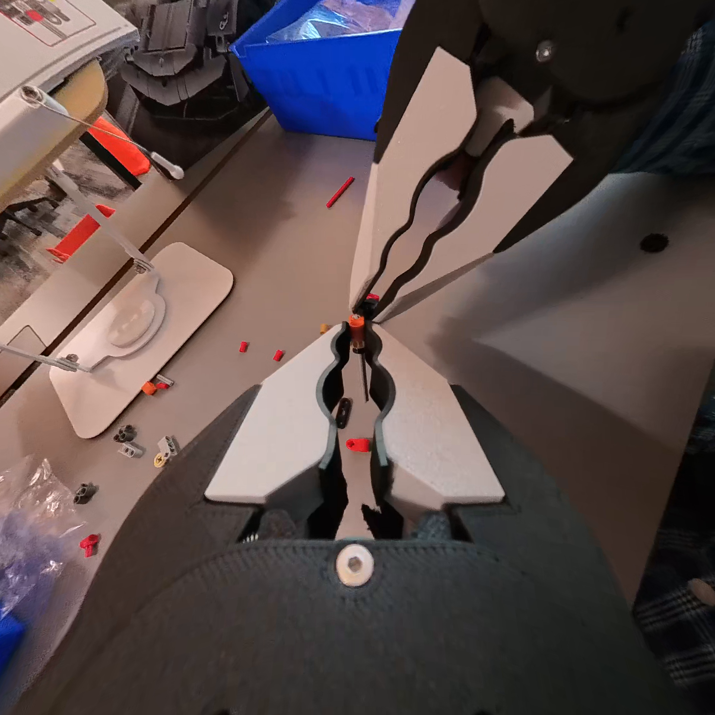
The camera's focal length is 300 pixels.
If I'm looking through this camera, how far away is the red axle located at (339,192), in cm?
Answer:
34 centimetres
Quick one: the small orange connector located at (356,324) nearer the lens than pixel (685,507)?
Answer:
Yes
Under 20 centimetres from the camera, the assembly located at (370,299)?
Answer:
Yes
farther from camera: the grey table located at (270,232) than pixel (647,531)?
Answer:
Yes
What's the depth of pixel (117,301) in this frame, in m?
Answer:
0.38 metres
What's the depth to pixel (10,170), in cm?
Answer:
21 centimetres
